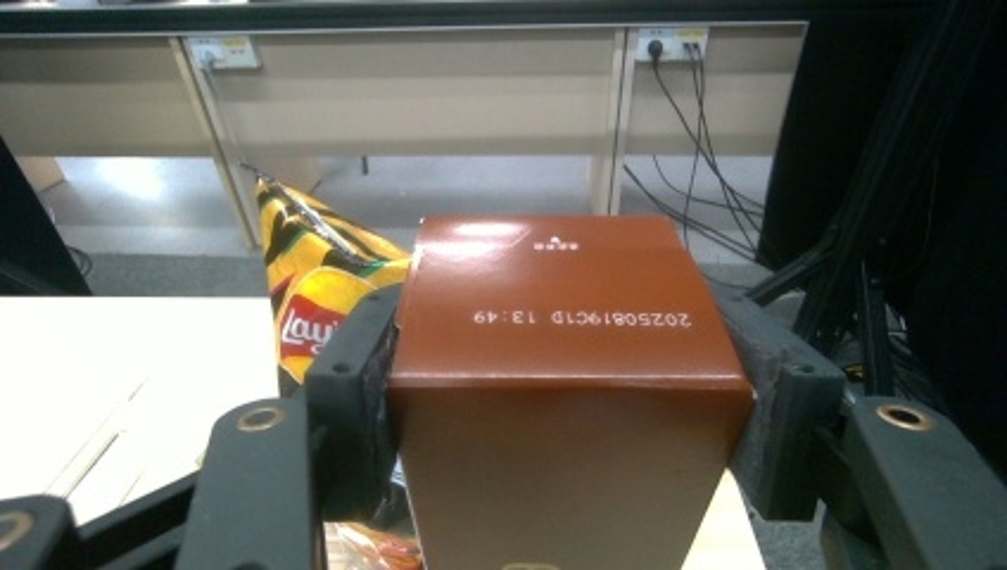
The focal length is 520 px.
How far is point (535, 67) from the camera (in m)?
1.393
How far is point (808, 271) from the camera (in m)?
1.182
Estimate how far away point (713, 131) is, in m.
1.458
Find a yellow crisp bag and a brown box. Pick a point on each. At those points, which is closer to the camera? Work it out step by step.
Yellow crisp bag: at (331, 260), depth: about 17.7 cm
Brown box: at (571, 393), depth: about 6.8 cm
Depths: 6.8 < 17.7
Closer: brown box
